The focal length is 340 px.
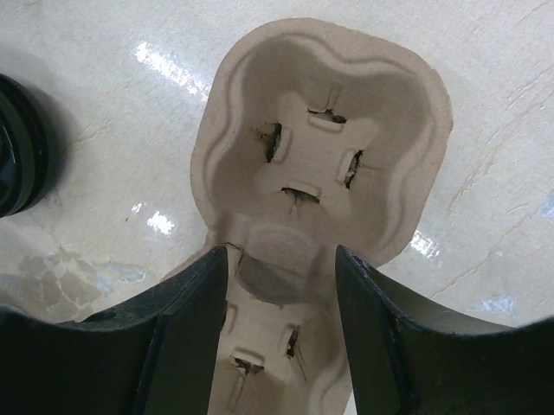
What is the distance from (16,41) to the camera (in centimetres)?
21.8

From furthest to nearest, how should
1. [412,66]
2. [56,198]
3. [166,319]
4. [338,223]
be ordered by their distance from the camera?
[56,198] → [338,223] → [412,66] → [166,319]

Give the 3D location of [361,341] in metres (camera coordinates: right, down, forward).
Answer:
(0.023, 0.038, 0.100)

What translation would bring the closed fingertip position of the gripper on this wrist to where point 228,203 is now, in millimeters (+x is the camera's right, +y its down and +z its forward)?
(-25, -22, 14)

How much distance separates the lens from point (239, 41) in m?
0.145

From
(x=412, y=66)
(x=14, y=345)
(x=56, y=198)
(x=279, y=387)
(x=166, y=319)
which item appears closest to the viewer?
(x=14, y=345)

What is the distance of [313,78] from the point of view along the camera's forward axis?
0.525 feet

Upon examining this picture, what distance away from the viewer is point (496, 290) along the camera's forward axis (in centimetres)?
21.8

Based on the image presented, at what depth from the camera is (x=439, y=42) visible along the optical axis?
201mm

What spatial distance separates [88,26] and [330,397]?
0.851ft

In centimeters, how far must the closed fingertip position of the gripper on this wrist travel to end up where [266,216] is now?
2.4

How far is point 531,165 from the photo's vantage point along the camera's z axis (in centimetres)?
20.7

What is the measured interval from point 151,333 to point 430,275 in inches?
7.76

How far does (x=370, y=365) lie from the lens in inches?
3.51

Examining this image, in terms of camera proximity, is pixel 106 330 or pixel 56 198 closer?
pixel 106 330

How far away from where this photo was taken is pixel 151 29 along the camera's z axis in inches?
8.31

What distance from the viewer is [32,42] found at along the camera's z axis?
0.217m

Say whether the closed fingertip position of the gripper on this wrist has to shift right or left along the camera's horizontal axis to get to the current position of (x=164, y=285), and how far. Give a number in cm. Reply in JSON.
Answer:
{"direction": "left", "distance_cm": 3.3}

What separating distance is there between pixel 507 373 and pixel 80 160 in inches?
9.94

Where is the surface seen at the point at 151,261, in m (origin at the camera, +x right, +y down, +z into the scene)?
(-0.091, 0.033, 0.232)

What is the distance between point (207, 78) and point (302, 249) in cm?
12.9

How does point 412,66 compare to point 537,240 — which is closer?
point 412,66

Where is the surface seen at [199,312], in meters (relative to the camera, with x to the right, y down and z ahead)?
(-0.025, 0.029, 0.100)

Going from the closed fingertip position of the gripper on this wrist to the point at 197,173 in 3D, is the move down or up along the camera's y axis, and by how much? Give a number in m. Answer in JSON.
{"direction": "up", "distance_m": 0.036}

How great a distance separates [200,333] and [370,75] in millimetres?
123

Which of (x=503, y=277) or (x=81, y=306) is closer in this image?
(x=503, y=277)

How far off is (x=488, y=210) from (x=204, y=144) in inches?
6.96
